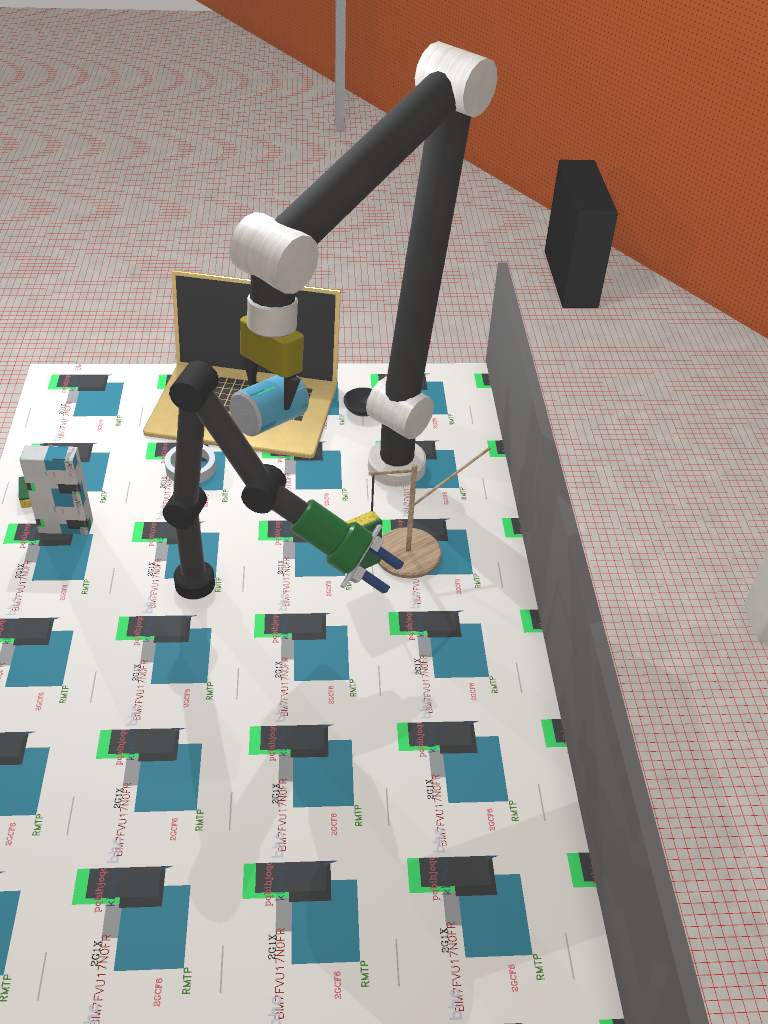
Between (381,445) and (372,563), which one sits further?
(381,445)

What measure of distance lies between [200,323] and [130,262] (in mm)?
1853

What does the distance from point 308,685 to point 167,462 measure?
596 mm

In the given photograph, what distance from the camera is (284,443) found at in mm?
2141

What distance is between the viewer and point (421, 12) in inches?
177.47

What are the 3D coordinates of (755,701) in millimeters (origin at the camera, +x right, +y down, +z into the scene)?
(910, 464, 2583)

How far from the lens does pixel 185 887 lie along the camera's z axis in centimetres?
146.5

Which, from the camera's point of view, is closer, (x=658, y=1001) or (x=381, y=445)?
(x=658, y=1001)

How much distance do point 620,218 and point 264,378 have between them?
89.77 inches

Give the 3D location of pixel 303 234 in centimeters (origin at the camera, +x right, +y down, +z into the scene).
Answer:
(-11.4, -39.3, 149.5)

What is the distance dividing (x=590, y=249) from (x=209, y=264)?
1400 mm

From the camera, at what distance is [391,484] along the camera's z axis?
2069 millimetres

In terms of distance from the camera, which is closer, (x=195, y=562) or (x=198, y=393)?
(x=198, y=393)

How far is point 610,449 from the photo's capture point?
325.8cm

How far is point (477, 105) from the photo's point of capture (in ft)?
5.390

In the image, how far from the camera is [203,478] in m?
2.062

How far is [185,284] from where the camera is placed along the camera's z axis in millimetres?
2207

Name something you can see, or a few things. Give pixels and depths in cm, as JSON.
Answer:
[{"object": "can", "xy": [266, 405], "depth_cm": 162.9}]
